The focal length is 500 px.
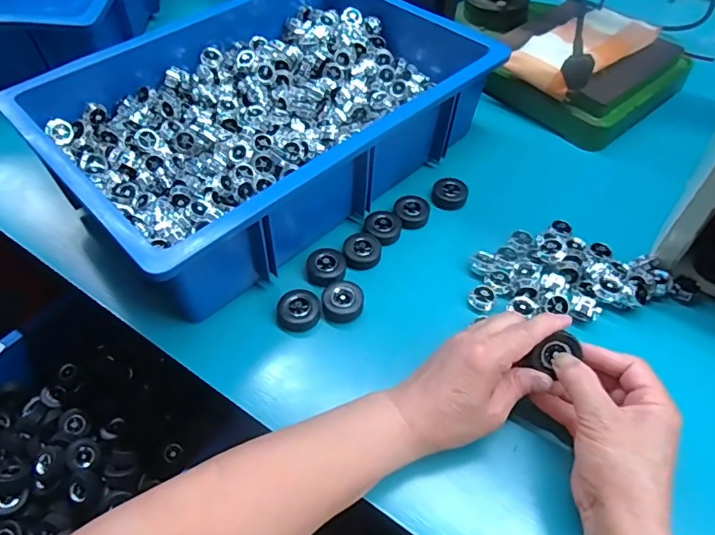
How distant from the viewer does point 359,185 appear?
495 mm

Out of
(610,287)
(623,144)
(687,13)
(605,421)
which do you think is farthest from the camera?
(687,13)

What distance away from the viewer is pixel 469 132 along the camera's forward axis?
2.116 ft

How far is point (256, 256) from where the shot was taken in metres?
0.43

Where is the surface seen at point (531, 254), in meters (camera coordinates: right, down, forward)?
(0.170, -0.014, 0.497)

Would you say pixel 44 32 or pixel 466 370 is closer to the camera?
pixel 466 370

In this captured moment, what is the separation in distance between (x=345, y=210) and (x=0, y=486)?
1.653ft

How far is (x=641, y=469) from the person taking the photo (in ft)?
1.03

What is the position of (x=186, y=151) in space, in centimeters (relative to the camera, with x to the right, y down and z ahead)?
(-18.9, -12.8, 54.0)

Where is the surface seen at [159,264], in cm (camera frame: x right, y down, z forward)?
(-14.5, -0.3, 35.9)

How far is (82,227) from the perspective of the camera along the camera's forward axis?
540 millimetres

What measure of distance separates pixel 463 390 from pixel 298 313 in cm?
17.3

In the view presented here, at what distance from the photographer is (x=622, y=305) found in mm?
461

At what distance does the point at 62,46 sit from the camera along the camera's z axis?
0.67 metres

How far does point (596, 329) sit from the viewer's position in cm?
47.2

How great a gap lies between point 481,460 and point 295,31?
56.1 cm

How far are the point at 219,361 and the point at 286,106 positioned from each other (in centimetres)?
30.8

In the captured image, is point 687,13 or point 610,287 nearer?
point 610,287

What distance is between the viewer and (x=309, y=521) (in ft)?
1.10

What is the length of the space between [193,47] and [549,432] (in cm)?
58.9

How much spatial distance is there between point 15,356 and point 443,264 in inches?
21.76

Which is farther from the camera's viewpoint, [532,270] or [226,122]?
[226,122]

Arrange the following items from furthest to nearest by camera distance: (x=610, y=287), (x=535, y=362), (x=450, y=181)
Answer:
(x=450, y=181)
(x=610, y=287)
(x=535, y=362)
